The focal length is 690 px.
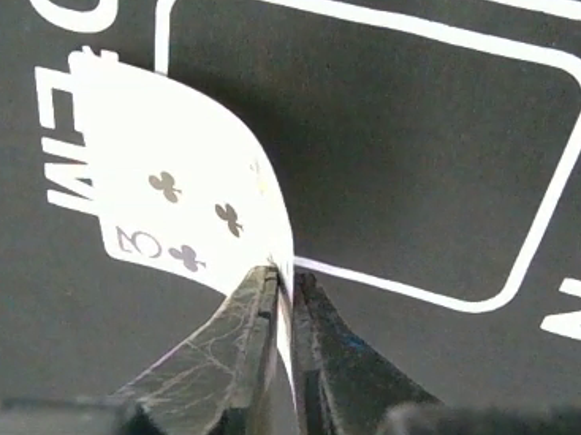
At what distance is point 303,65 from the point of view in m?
0.15

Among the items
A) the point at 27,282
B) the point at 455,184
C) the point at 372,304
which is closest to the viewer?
the point at 455,184

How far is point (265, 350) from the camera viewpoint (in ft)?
0.33

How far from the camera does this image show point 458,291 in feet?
0.56

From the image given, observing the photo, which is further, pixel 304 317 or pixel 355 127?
pixel 355 127

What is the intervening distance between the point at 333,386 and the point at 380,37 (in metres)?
0.08

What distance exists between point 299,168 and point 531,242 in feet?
0.18

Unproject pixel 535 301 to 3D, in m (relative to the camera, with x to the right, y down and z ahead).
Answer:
(0.060, 0.020, 0.168)

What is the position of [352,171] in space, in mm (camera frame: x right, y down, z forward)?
(14, -11, 159)

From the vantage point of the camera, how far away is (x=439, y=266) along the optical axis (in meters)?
0.17

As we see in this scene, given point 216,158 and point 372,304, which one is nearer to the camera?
point 216,158

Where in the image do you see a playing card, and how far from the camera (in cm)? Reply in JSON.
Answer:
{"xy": [174, 171], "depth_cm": 16.5}

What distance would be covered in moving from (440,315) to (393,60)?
7.1 cm

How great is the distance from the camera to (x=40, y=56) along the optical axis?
6.35 inches

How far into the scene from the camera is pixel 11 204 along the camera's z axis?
7.60 inches

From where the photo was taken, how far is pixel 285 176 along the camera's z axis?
0.539 ft

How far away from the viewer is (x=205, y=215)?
17.0 cm

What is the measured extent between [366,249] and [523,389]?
0.06 metres
